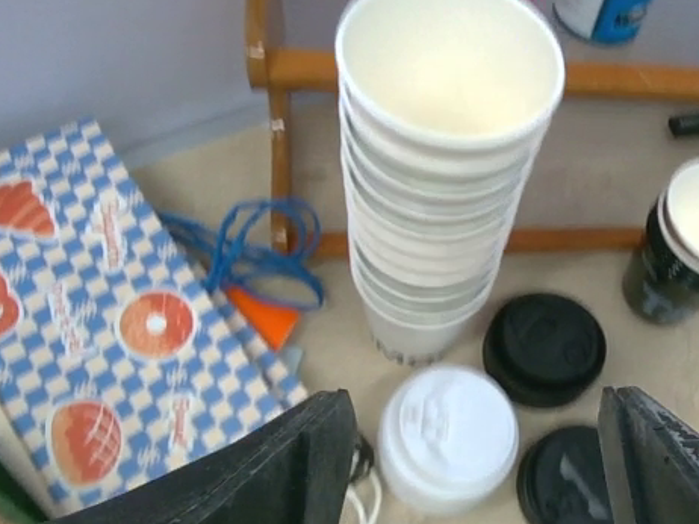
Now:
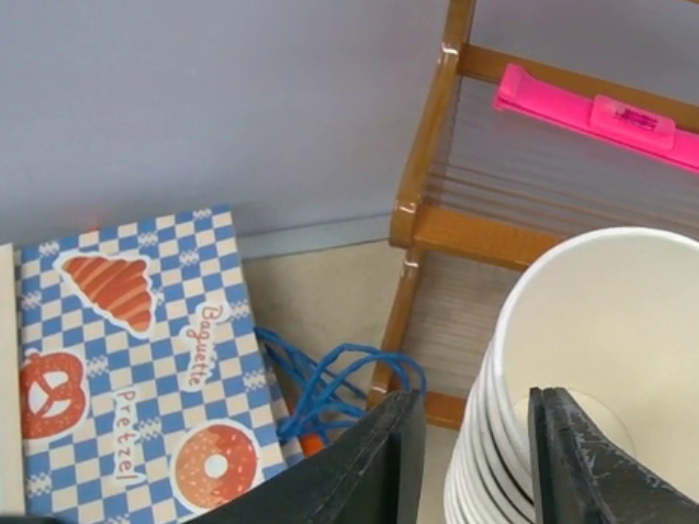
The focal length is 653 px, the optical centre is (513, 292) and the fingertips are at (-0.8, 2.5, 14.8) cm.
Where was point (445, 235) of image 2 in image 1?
[296, 69]
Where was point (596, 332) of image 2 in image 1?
[420, 76]
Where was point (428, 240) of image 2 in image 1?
[283, 76]
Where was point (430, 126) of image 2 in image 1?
out of view
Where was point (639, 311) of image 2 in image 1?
[445, 50]
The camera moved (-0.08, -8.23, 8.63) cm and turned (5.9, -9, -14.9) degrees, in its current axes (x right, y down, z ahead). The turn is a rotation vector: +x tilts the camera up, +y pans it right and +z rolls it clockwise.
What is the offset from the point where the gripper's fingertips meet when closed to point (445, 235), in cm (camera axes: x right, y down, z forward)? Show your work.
Same point in image 1: (296, 69)
Lens distortion: small
With the camera's turn undone = (296, 69) rotated by (-5.9, 9, 14.9) degrees = (460, 115)
Disparity in y = 115 - 235 = -120 px
Pixels from centre = 115 - 292 = -177 px
Depth = (focal length * move down - pixels from centre * move ahead) / disparity = (653 * (-8.23) - (-177) * 8.63) / (-120) = (-5374.19 - (-1527.51)) / (-120) = -3846.68 / (-120) = 32.1 cm
Right of the camera = (x - centre x) * depth / focal length = (445 - 513) * 32.1 / 653 = -3.3 cm
Down from the camera = (y - centre y) * depth / focal length = (235 - 292) * 32.1 / 653 = -2.8 cm
From the fingertips = (right, down, depth) - fingertips = (-3.3, -2.8, 32.1) - (-0.8, 2.5, 14.8) = (-2.5, -5.3, 17.3) cm
Would closing now pinch that exact spot? no
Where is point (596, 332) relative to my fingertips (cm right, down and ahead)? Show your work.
Same point in image 1: (420, 76)
Lens distortion: small
With the camera's turn undone = (420, 76) rotated by (-5.9, 9, 14.9) degrees = (571, 146)
Disparity in y = 146 - 332 = -186 px
Pixels from centre = 146 - 292 = -146 px
Depth = (focal length * move down - pixels from centre * move ahead) / disparity = (653 * (-8.23) - (-146) * 8.63) / (-186) = (-5374.19 - (-1259.98)) / (-186) = -4114.21 / (-186) = 22.1 cm
Right of the camera = (x - centre x) * depth / focal length = (596 - 513) * 22.1 / 653 = 2.8 cm
Down from the camera = (y - centre y) * depth / focal length = (332 - 292) * 22.1 / 653 = 1.4 cm
From the fingertips = (right, down, depth) - fingertips = (2.8, 1.4, 22.1) - (-0.8, 2.5, 14.8) = (3.6, -1.1, 7.3) cm
Would closing now pinch that exact spot? no
